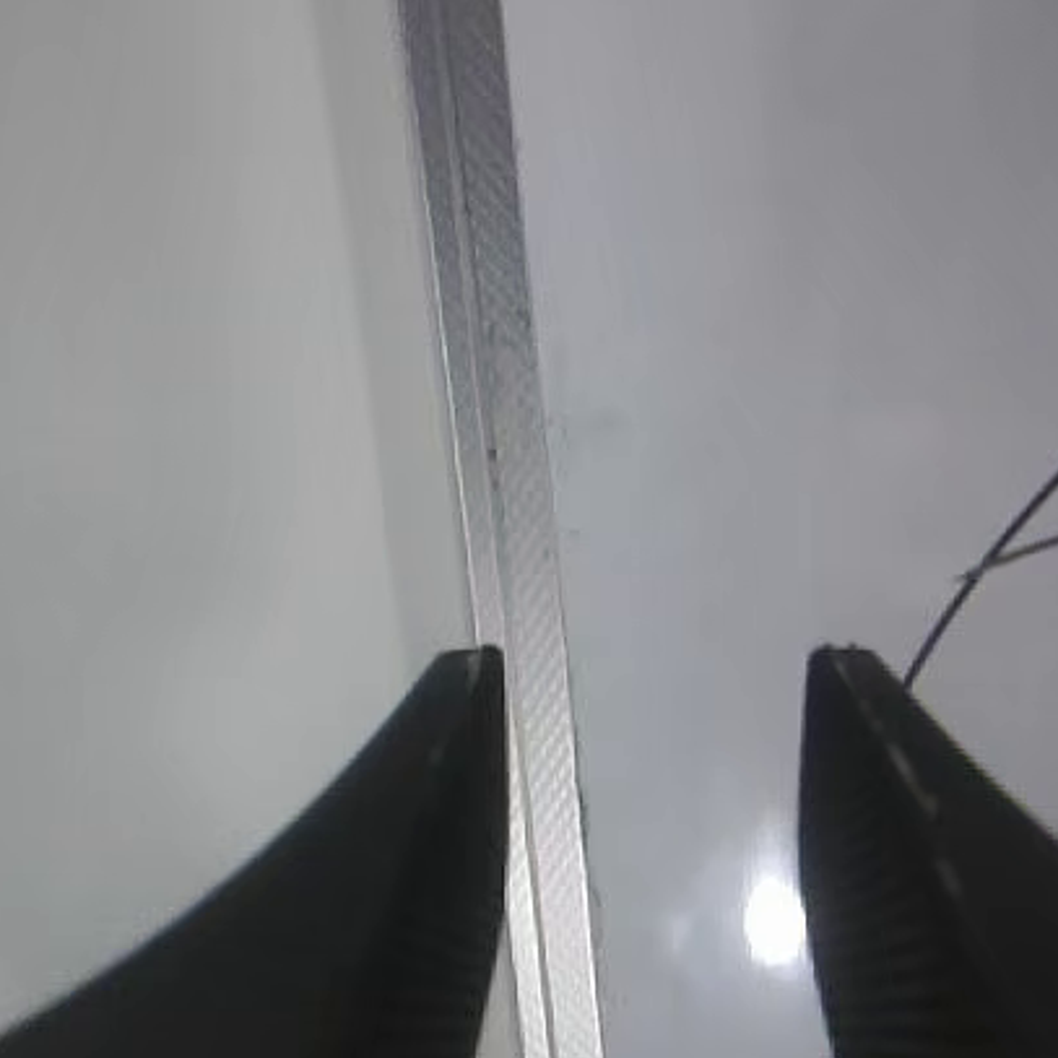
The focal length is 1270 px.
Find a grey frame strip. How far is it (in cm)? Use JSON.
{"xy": [536, 892], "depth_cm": 26.5}
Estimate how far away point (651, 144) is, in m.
0.227
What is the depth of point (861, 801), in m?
0.094
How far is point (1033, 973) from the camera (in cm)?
7.0
